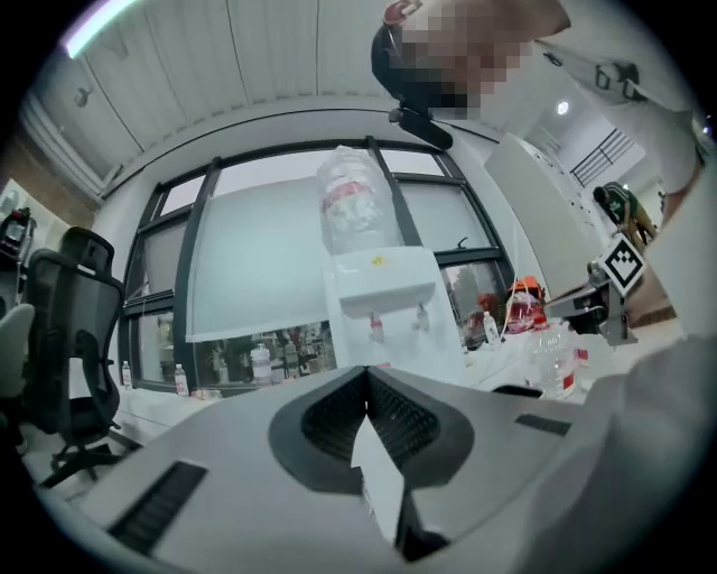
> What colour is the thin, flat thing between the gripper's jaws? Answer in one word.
White
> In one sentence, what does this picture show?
A fisheye view from a gripper shows a white water dispenser with a large bottle on top, standing in front of dark-framed windows in a room with people and an office chair.
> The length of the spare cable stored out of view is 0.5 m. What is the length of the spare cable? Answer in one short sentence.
The spare cable is 0.5 m long.
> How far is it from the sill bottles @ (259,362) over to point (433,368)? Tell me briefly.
Straight-line distance, the sill bottles @ (259,362) to point (433,368): 28.1 in.
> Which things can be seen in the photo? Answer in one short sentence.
There is a water dispenser, a large water bottle, smaller bottles, windows, a black office chair, people and a black-and-white square marker.
